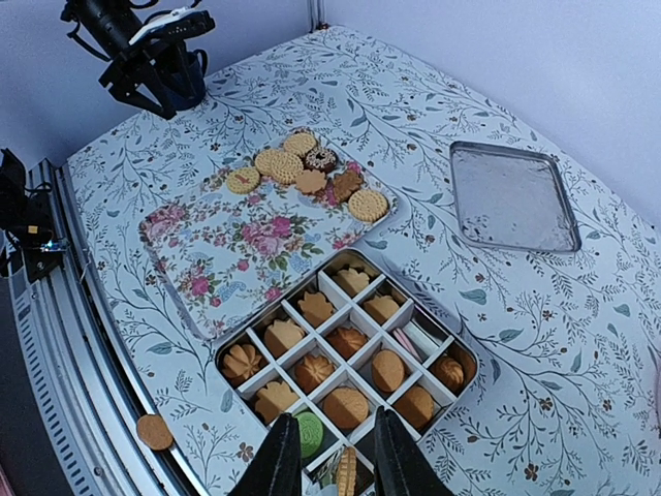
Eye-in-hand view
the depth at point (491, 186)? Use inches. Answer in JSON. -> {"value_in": 18}
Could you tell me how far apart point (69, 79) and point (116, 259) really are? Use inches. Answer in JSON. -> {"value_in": 16}
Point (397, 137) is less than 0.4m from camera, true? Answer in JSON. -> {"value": false}
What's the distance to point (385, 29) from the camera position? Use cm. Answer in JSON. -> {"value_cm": 67}
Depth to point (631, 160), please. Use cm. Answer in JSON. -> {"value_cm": 42}
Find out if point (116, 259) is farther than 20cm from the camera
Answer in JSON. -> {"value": true}
